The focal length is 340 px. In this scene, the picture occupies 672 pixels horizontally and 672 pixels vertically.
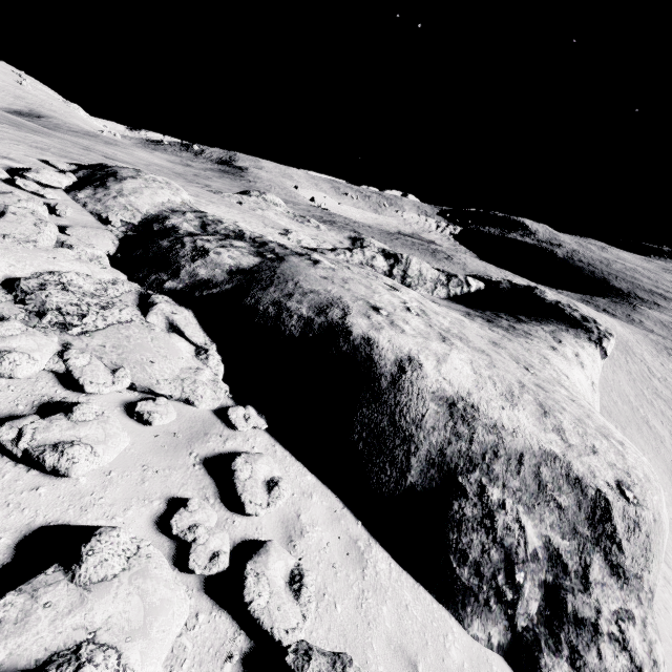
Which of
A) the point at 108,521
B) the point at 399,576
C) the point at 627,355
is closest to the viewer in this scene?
the point at 108,521

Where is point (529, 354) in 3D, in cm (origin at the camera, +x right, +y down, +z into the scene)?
(732, 69, 1269)

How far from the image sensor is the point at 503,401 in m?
6.80

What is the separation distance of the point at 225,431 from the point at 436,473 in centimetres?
370

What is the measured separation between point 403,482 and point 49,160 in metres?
14.0

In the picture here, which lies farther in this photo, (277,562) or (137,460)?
(137,460)

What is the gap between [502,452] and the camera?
615 cm

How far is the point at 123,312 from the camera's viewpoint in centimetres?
580

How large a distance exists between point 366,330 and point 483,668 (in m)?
5.39

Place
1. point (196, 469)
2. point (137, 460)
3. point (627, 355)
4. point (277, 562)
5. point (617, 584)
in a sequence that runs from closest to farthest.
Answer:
1. point (277, 562)
2. point (137, 460)
3. point (196, 469)
4. point (617, 584)
5. point (627, 355)

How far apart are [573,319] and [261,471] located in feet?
66.3

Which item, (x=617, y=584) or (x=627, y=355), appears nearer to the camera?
(x=617, y=584)

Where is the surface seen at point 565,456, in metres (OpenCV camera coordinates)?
(4.37, 2.29, 6.41)

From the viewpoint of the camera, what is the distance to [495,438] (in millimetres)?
6215

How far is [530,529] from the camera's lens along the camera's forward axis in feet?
18.9

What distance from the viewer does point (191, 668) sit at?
301 cm

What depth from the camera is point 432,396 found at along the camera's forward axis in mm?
6316

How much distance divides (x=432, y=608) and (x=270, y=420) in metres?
3.84

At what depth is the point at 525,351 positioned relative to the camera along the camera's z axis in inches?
506

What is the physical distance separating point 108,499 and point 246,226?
1641 centimetres

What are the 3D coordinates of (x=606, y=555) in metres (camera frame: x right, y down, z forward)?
(4.75, 3.87, 5.91)

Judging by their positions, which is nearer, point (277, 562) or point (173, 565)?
point (173, 565)

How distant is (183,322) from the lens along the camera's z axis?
6.51m
